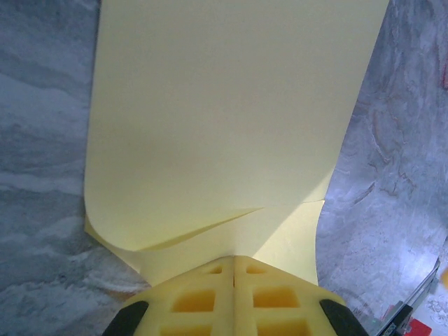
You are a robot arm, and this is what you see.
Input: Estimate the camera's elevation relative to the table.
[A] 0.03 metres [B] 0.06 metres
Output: [B] 0.06 metres
